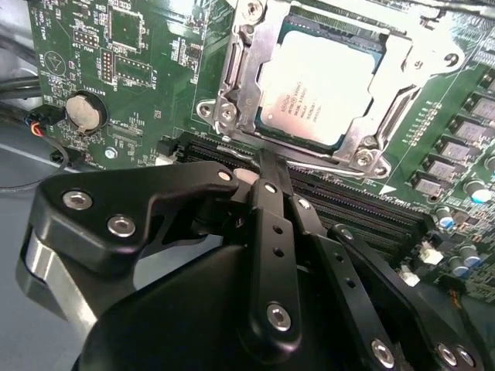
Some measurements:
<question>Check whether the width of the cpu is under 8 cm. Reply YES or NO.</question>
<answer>YES</answer>
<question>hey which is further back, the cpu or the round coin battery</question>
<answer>The round coin battery</answer>
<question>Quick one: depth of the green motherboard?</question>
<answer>15.9 cm</answer>
